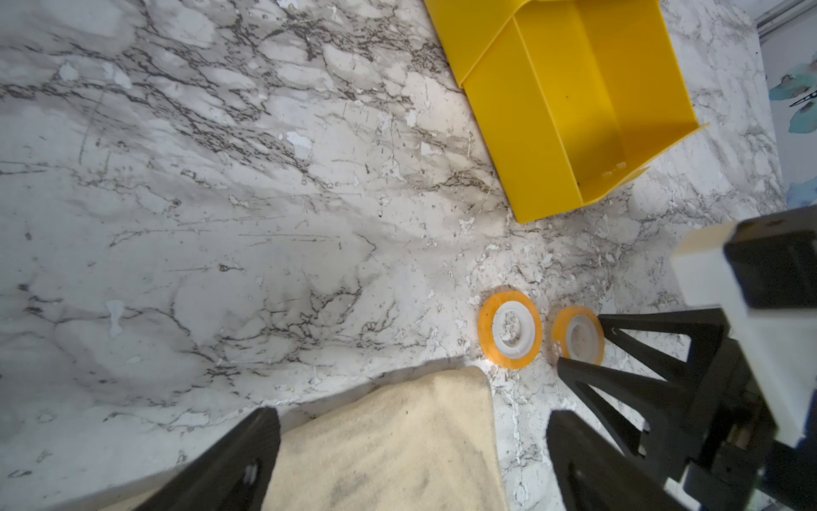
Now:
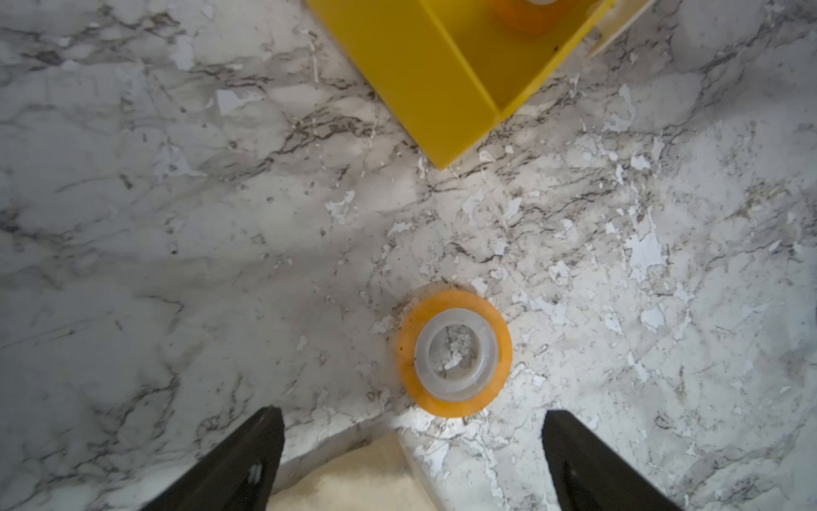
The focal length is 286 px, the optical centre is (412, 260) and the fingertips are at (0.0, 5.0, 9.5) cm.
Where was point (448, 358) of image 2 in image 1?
[503, 334]
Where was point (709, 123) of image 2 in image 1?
[642, 249]
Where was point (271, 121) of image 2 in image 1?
[443, 167]
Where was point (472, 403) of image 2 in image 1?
[517, 362]
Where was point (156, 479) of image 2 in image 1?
[331, 351]
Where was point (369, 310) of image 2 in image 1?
[469, 288]
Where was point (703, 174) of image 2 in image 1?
[638, 276]
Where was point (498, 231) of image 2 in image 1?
[539, 268]
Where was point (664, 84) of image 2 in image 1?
[623, 221]
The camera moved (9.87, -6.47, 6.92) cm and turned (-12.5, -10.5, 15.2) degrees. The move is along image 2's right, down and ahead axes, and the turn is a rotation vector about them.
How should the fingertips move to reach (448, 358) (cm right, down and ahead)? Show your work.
In image 1: (503, 334)
Lens distortion: small
Without the rotation = (503, 334) rotated by (12.5, 10.5, -15.2) degrees = (571, 239)
Parallax in x = 571 - 448 = 123 px
Pixels from centre = 571 - 412 = 159 px
Depth = (focal length × move right - pixels from centre × move ahead) / parallax = (286 × 9.87 - 159 × 6.92) / 123 = (2822.82 - 1100.28) / 123 = 1722.54 / 123 = 14.0 cm
Right of the camera ≈ 1.8 cm
Down from the camera ≈ 4.5 cm
Offset = (right, down, depth) - fingertips = (1.8, 4.5, 14.0) - (0.0, 5.0, 9.5) = (1.8, -0.5, 4.5) cm
Would closing now pinch that exact spot? no
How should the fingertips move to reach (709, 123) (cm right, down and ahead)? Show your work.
In image 1: (642, 249)
Lens distortion: small, but non-square pixels can throw off triangulation
Estimated depth ≈ 17.2 cm
Right of the camera ≈ 17.9 cm
Down from the camera ≈ -7.8 cm
Offset = (right, down, depth) - fingertips = (17.9, -7.8, 17.2) - (0.0, 5.0, 9.5) = (17.9, -12.8, 7.7) cm
Would closing now pinch that exact spot? no
